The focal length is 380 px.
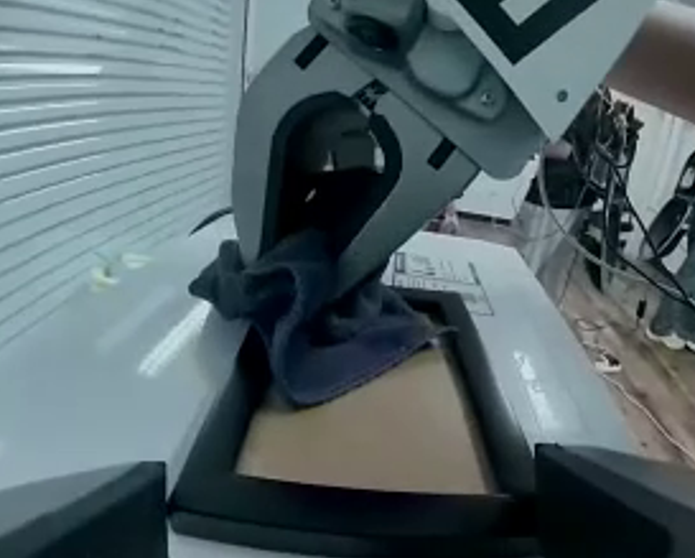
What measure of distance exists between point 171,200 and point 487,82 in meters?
0.550

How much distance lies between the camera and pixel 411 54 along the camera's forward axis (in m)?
0.124

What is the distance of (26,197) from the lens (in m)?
0.306

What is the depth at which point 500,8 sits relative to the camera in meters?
0.095

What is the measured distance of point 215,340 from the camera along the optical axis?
0.604ft

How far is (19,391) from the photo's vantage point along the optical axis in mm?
131

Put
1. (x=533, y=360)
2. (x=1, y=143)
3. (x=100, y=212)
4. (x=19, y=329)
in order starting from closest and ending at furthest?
(x=533, y=360) → (x=1, y=143) → (x=19, y=329) → (x=100, y=212)

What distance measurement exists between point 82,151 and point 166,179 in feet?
0.569

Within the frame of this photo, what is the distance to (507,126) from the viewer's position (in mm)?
135

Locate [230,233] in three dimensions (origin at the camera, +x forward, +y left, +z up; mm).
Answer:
(307, 97, 37)

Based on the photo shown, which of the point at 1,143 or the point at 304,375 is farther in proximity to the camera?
the point at 1,143

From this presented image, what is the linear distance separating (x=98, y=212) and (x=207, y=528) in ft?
1.421

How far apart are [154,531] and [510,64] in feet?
0.507

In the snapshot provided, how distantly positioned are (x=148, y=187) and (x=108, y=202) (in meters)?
0.085

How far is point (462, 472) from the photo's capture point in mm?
108

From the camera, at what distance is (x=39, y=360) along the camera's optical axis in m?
0.150

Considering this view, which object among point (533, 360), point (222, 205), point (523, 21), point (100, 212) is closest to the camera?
point (523, 21)

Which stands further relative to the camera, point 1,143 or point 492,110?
point 1,143

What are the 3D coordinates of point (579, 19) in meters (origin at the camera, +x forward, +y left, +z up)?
(0.089, -0.068, 0.076)

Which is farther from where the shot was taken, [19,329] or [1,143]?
[19,329]

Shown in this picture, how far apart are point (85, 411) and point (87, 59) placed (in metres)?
0.410

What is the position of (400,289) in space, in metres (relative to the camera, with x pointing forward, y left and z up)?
(0.240, -0.034, -0.007)

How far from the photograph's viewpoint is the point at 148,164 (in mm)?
493
